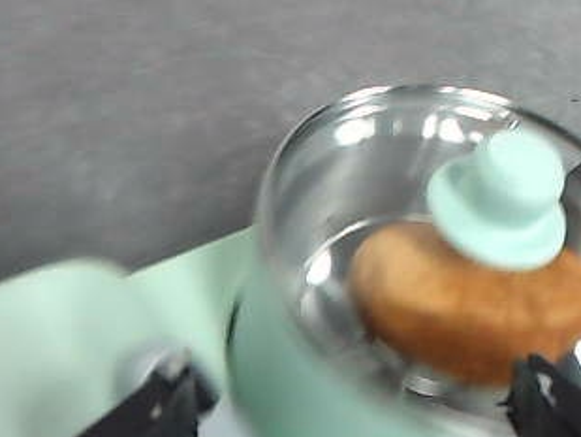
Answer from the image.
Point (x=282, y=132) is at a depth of 0.518 m.
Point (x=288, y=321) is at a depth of 0.270 m.
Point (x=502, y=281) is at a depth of 0.297 m.
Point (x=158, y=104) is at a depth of 0.513 m.
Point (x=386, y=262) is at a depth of 0.302 m.
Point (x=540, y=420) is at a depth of 0.104 m.
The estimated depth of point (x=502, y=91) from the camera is 0.584 m.
